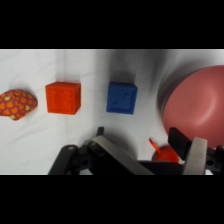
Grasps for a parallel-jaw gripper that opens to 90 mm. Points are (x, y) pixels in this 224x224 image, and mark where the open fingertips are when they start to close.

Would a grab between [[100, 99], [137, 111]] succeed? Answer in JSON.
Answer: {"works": true}

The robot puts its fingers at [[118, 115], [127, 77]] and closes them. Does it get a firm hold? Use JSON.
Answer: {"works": true}

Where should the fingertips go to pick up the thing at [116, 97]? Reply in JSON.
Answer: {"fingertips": [[103, 95], [138, 98]]}

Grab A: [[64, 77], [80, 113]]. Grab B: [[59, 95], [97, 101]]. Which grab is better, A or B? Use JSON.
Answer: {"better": "A", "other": "finger_hits_object"}

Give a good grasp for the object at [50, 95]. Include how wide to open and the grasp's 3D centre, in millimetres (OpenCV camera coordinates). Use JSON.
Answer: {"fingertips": [[61, 76], [68, 115]], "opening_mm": 89, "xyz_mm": [-104, -36, 267]}

